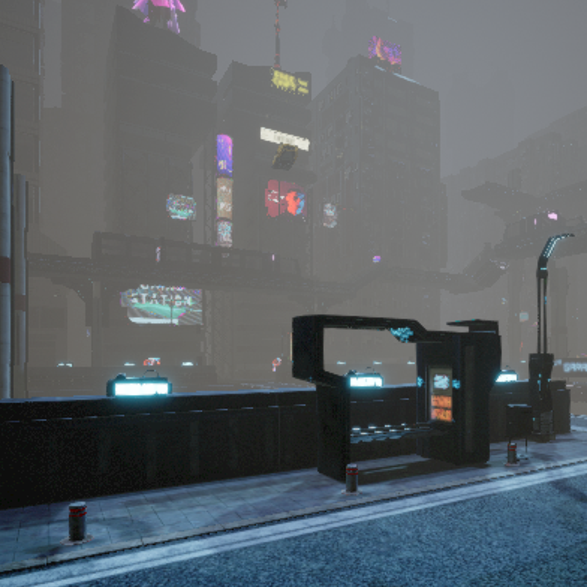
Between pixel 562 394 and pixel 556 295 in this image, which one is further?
pixel 556 295

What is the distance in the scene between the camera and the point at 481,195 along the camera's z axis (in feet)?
252

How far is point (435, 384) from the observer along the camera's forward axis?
42.2 ft

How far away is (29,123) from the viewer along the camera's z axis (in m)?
63.9

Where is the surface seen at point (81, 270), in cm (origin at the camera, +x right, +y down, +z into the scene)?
(-2034, -182, 5045)

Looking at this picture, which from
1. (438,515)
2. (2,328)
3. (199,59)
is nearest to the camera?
(438,515)

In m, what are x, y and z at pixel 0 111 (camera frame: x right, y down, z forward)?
(-11.99, -7.32, 22.88)

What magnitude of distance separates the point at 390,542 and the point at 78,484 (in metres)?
6.53

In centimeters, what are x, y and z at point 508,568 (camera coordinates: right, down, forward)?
(291, 372, 577)

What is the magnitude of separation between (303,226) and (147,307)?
2588 centimetres

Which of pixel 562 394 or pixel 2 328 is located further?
pixel 2 328

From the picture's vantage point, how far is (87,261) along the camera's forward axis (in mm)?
50532

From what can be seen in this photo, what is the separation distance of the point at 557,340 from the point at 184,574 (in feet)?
219

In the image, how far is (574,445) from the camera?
46.4 feet

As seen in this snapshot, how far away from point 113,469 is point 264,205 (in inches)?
2495

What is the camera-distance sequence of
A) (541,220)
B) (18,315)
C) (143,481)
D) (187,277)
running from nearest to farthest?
(143,481) < (18,315) < (187,277) < (541,220)

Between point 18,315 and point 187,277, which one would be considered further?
point 187,277

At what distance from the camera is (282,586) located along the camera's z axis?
221 inches

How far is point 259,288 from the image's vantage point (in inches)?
2290

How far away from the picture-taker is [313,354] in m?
10.5

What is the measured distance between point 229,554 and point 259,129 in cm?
6960

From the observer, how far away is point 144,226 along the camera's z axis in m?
61.9

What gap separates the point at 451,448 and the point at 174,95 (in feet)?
213
